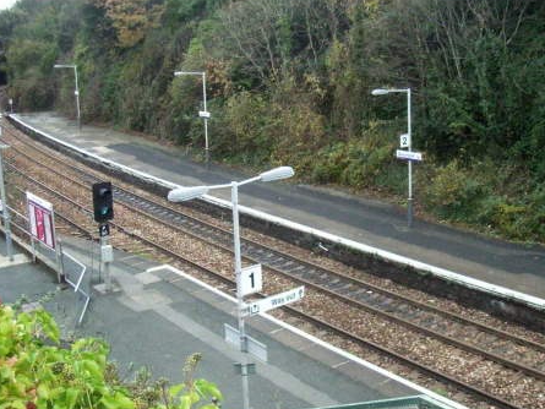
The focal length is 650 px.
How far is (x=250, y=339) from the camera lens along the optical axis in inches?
389

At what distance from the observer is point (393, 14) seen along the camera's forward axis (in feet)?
78.2

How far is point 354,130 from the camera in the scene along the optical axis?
2603 cm

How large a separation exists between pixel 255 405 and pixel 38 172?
2437cm

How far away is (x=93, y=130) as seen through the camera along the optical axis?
43537mm

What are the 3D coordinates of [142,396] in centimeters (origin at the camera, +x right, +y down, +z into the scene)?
(-80, 118, 406)

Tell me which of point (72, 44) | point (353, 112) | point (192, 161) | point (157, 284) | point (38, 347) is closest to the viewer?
point (38, 347)

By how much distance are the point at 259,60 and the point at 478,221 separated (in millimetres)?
16348

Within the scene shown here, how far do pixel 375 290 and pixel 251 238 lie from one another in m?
6.18

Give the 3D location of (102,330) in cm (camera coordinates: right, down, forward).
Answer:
(-361, 266, 1396)

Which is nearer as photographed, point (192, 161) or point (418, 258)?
point (418, 258)

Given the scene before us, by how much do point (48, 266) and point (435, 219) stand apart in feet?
37.8

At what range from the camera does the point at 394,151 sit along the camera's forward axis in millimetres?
23604

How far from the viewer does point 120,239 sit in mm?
21376

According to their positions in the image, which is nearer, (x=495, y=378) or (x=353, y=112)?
(x=495, y=378)

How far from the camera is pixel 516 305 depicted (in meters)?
13.7

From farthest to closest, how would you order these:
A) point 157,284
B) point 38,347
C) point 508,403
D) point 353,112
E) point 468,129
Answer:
1. point 353,112
2. point 468,129
3. point 157,284
4. point 508,403
5. point 38,347

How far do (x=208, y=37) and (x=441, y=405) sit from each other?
31746 mm

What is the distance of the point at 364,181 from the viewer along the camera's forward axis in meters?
24.1

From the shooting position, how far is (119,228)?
2244cm

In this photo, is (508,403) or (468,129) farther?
(468,129)

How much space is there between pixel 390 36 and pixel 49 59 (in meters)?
41.9

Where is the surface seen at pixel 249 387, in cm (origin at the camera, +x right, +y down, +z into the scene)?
(-41, 322, 1152)
